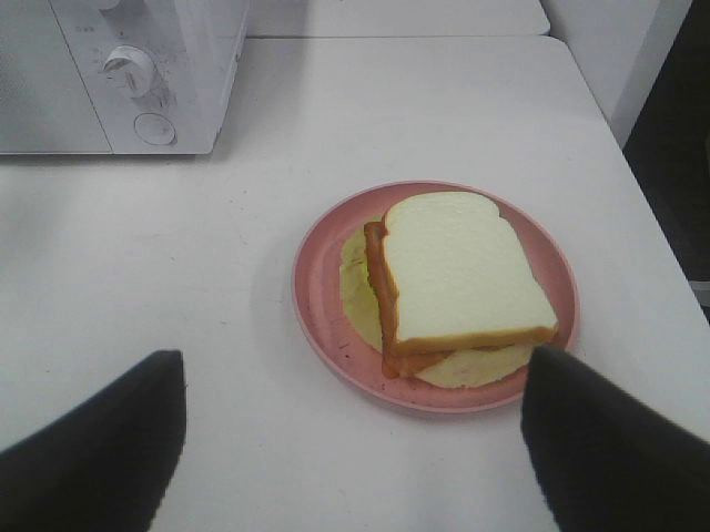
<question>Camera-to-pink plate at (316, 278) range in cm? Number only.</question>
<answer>43.3</answer>
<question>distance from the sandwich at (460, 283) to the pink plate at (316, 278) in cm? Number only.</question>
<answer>11.6</answer>
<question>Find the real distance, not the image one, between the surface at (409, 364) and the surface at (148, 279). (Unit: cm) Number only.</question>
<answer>22.3</answer>
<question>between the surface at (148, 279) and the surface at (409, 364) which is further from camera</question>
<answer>surface at (148, 279)</answer>
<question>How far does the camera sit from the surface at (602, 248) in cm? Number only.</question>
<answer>46.8</answer>
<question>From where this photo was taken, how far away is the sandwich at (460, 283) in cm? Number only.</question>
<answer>37.9</answer>
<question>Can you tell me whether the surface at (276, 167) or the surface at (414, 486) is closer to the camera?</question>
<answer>surface at (414, 486)</answer>
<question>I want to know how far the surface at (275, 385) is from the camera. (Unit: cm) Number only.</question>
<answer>38.4</answer>
